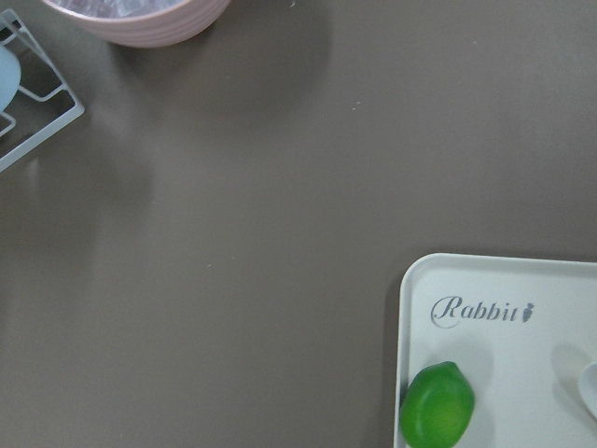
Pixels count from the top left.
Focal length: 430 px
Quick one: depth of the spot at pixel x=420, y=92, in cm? ~40.9 cm
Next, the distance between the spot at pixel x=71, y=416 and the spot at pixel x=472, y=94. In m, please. ~0.459 m
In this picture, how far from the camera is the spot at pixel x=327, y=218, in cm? ~39.1 cm
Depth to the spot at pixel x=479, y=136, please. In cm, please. ~40.1 cm
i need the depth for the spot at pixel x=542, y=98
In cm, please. ~40.5 cm
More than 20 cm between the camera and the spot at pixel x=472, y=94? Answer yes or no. Yes
